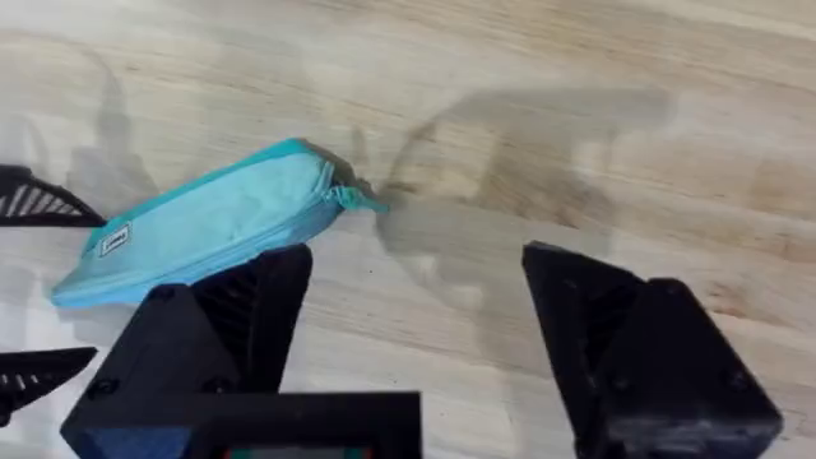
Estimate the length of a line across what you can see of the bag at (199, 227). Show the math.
Real size ≈ 22.9 cm
Endpoints: (62, 281), (332, 176)
Size in pixels = √((332 - 62)² + (281 - 176)²) = 290 px
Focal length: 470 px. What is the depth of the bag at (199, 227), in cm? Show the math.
Distance = focal length · real size / size in pixels = 470 · 22.9 / 290 = 37.1 cm
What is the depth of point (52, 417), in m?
0.46
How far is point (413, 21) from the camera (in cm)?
38.1
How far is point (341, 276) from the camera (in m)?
0.42
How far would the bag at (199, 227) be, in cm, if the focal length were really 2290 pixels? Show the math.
Distance = focal length · real size / size in pixels = 2290 · 22.9 / 290 = 180.8 cm
